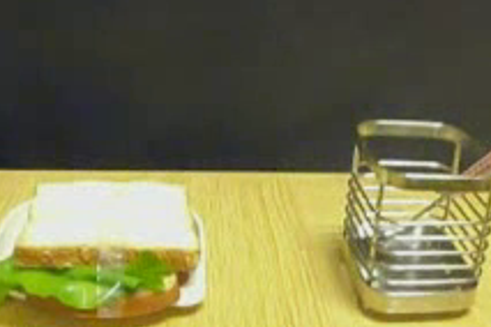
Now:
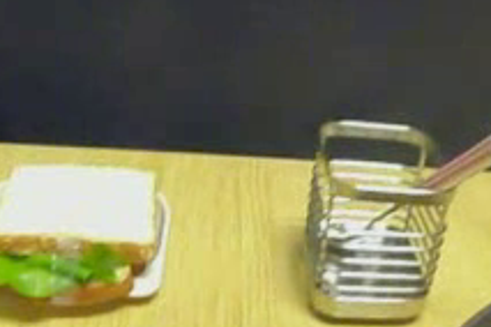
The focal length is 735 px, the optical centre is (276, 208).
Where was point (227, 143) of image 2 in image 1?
[240, 162]
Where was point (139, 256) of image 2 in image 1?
[184, 264]
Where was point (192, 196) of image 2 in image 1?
[221, 208]
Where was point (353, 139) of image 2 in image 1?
[389, 137]
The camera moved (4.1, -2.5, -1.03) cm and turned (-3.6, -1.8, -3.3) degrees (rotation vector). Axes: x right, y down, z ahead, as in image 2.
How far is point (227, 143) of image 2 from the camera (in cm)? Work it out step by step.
In image 1: (240, 162)
Lens distortion: too large to triangulate
Depth ≈ 75.3 cm
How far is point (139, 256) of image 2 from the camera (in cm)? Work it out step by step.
In image 1: (184, 264)
Lens distortion: too large to triangulate
Depth ≈ 42.9 cm
